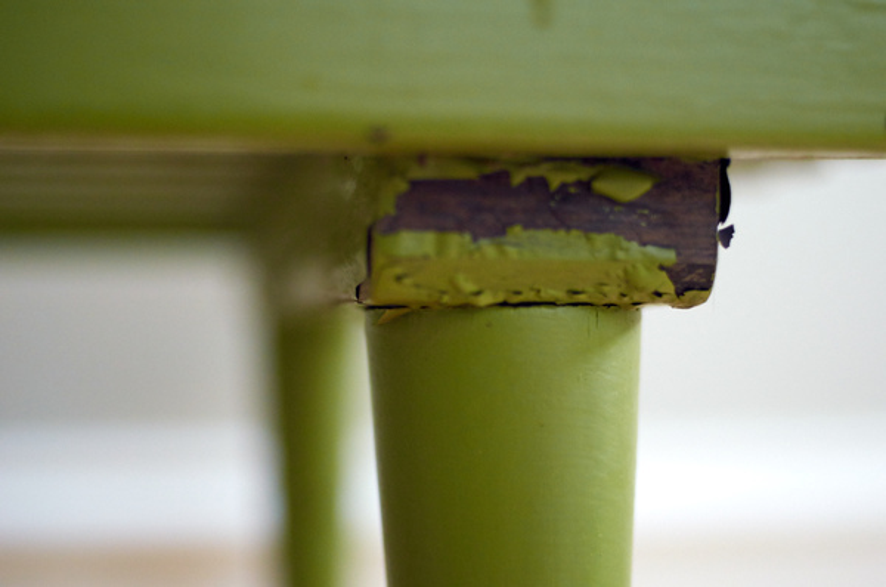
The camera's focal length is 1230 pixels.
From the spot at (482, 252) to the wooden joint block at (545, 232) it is 10 mm.
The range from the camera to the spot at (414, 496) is 196 mm.
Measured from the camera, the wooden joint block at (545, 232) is 175 mm away.
